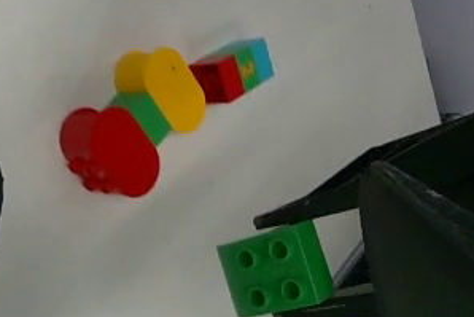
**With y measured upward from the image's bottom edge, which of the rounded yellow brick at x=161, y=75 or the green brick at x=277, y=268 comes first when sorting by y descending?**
The rounded yellow brick

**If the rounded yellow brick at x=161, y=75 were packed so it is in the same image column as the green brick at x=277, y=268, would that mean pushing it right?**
Yes

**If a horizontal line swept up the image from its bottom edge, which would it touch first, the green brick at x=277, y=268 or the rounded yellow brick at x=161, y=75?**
The green brick

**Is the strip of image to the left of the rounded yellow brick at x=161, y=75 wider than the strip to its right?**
No

